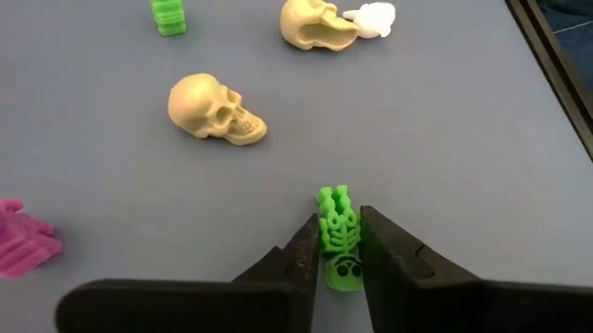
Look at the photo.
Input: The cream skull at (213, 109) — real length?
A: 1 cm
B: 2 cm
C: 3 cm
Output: C
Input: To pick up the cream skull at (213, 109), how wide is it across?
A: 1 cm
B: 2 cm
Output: B
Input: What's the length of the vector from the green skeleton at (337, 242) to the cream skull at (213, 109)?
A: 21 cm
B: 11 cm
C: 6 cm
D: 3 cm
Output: C
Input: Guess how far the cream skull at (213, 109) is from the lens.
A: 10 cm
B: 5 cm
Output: A
